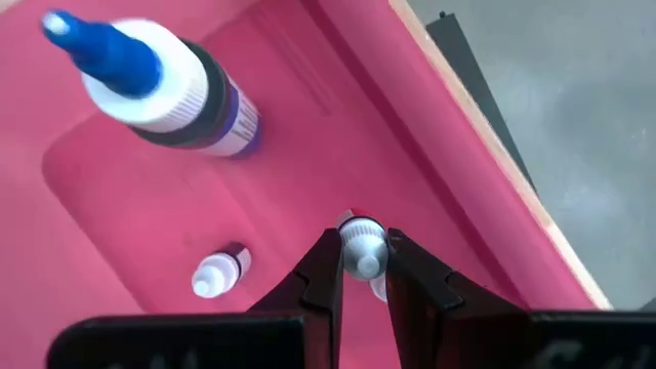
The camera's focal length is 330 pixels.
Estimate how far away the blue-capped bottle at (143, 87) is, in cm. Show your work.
True size ≈ 2.7 cm
Opposite edges: (124, 123), (173, 34)
Size in the image = √((173 - 124)² + (123 - 34)²) = 102 px
Depth = focal length × true size / size in the image = 330 × 2.7 / 102 = 8.7 cm
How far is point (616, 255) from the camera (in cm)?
104.6
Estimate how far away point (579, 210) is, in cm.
103.6
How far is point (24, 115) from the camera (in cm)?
17.4
